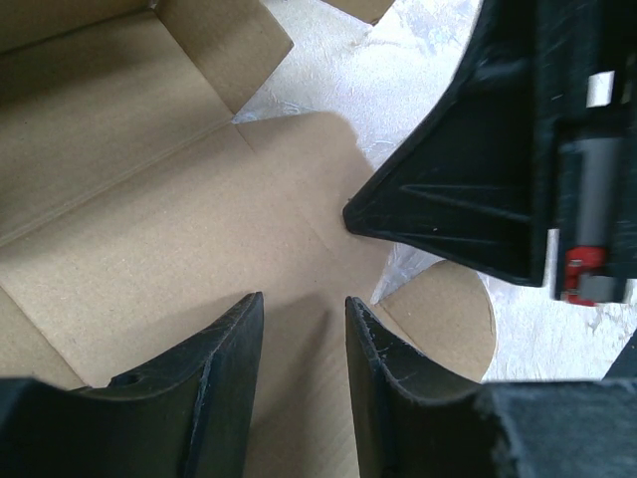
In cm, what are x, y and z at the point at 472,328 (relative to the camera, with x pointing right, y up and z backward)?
(7.4, -4.3, -19.3)

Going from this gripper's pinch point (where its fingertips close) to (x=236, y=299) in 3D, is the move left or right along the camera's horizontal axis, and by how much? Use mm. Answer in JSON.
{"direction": "left", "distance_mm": 26}

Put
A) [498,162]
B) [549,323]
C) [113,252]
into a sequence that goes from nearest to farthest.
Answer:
[498,162]
[113,252]
[549,323]

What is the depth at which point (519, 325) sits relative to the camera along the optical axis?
8.20 inches

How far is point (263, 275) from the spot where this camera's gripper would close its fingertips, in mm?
21

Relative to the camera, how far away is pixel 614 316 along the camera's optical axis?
0.244 m

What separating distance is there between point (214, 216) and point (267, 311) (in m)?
0.043

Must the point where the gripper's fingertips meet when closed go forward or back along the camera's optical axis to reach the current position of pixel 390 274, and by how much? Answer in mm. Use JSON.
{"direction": "forward", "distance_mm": 33}

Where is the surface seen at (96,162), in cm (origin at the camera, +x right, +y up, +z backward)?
(-8.3, 2.9, -14.0)

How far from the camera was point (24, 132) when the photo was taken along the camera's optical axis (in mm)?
131

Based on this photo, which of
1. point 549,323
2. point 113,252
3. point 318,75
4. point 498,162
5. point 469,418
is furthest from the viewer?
point 549,323

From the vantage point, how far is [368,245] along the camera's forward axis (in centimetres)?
18.0

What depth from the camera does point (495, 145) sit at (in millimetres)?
113

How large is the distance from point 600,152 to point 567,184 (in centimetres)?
1.0

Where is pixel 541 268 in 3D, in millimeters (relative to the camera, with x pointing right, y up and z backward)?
(66, -8, -117)

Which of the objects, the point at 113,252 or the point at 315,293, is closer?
the point at 113,252

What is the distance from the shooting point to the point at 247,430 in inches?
4.60

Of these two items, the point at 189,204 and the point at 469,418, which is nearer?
the point at 469,418

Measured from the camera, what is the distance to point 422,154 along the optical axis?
0.128m

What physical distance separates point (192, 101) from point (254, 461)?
0.468 ft

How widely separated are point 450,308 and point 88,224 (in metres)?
0.159

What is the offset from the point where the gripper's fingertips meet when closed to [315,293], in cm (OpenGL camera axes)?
(0.4, 0.3, -1.5)

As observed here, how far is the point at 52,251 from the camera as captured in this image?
0.128m

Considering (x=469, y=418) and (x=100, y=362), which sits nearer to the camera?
(x=469, y=418)

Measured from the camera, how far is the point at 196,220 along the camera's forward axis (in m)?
0.150

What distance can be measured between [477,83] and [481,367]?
139 millimetres
